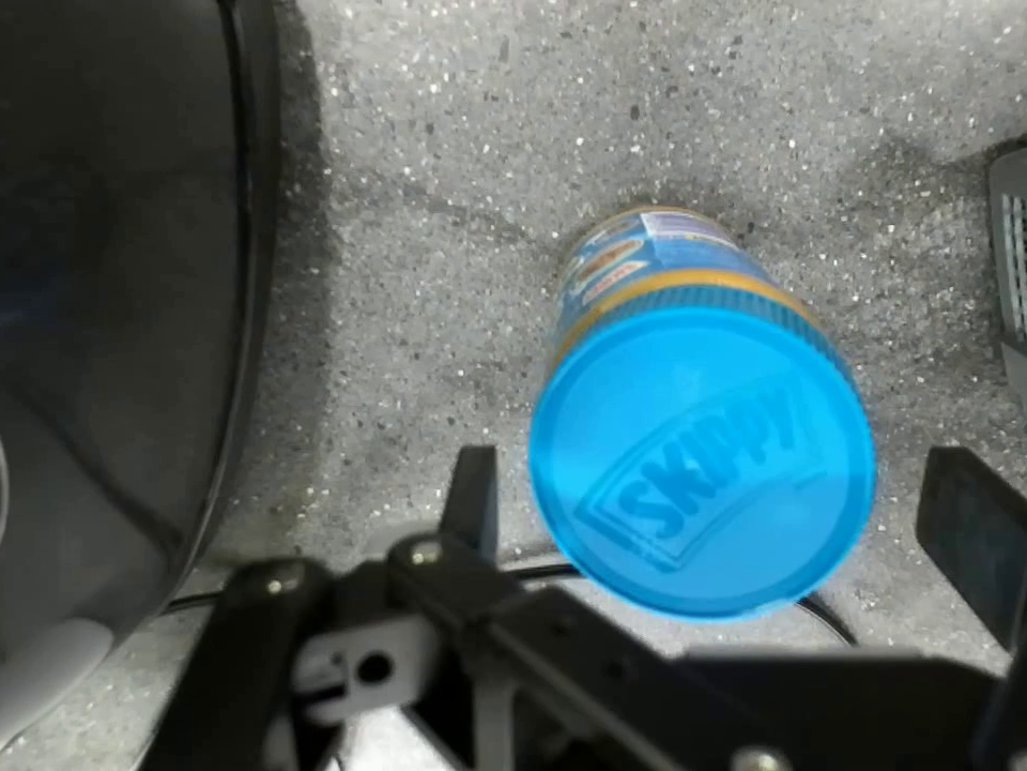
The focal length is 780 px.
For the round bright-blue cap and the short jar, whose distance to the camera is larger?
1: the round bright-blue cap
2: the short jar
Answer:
2
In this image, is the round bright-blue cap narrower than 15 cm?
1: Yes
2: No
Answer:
1
